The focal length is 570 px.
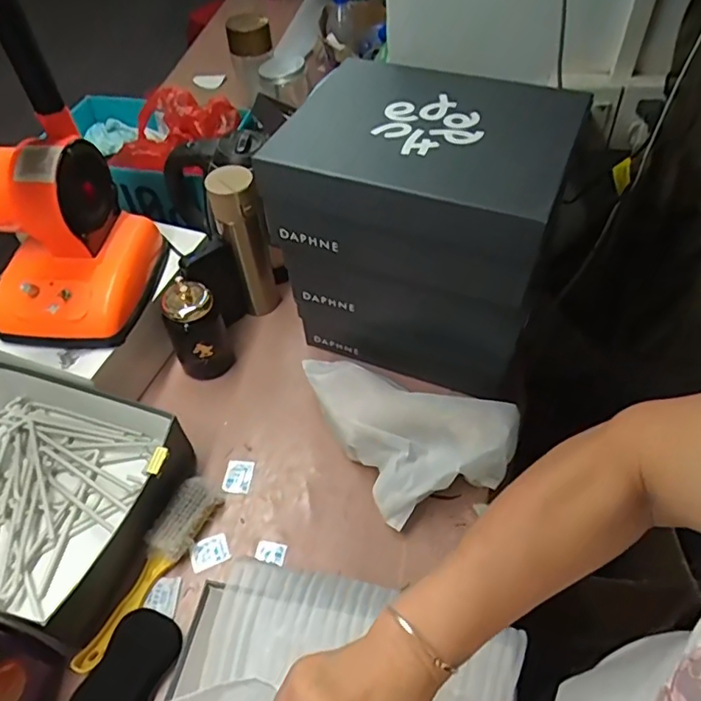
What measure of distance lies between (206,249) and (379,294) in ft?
0.902

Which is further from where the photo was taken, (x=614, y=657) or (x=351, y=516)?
(x=351, y=516)

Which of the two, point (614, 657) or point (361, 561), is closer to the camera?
point (614, 657)

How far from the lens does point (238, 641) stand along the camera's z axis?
1.757ft

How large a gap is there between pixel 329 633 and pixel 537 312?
0.600m

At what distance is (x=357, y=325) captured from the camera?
2.522ft

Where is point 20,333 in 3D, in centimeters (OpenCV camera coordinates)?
(-42.3, -2.2, 73.3)

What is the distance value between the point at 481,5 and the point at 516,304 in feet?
1.025

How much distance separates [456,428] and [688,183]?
1.781 ft

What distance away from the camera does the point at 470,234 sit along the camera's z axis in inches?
21.08

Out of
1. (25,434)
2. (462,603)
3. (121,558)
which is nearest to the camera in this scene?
(462,603)

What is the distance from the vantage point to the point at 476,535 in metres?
0.377

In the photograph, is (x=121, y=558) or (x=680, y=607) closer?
(x=121, y=558)

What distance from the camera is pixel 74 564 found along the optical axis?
0.664 m

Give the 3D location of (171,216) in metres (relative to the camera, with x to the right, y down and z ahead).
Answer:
(-0.307, -0.229, 0.978)

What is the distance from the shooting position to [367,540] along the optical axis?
0.696 metres

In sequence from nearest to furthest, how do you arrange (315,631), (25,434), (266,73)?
1. (315,631)
2. (25,434)
3. (266,73)

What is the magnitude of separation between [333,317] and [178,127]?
45.1 cm

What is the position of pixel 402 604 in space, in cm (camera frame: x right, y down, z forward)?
(3.4, 16.5, 37.1)

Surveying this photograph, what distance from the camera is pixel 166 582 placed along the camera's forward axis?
26.09 inches

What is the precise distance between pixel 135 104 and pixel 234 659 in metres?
0.974

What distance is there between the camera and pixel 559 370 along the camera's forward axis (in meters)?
0.976

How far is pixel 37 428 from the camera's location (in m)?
0.778
